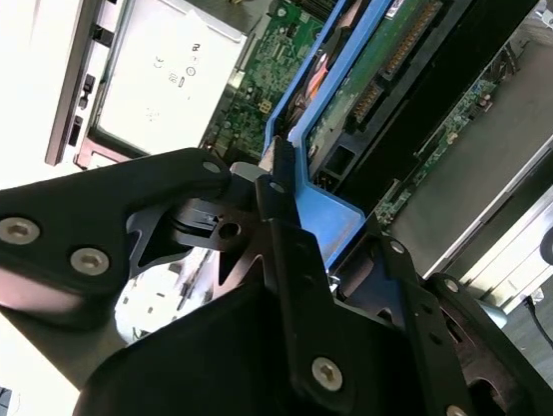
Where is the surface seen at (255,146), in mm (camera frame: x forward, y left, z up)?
(461, 25, 71)

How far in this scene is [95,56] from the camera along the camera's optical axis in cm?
27.2

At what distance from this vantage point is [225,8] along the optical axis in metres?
0.320

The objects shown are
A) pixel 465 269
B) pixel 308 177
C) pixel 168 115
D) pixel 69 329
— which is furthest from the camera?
pixel 465 269

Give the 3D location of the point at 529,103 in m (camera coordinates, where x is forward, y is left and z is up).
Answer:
(0.347, -0.228, 0.094)

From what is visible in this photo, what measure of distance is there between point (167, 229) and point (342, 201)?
0.057 m

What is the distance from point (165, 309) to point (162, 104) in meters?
0.412

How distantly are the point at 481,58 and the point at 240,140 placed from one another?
36.2 centimetres

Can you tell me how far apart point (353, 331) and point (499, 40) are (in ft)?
0.303

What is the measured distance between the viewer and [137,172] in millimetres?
93

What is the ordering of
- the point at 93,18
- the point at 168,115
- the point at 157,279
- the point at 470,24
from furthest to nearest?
the point at 157,279
the point at 168,115
the point at 93,18
the point at 470,24

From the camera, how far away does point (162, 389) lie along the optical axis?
0.058m

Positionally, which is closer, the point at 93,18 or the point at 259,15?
the point at 93,18

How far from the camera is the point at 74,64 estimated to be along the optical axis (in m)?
0.273

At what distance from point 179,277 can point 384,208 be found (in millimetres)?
302

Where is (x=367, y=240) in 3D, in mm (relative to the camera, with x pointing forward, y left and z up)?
(130, -30, -11)

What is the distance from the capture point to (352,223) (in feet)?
0.427

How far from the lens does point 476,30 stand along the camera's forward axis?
0.111 metres

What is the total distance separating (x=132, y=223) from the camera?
87 millimetres

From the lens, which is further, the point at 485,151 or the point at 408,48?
the point at 485,151

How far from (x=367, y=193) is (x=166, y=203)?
7.3cm

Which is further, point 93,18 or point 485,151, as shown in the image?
point 485,151

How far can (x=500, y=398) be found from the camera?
0.302 ft
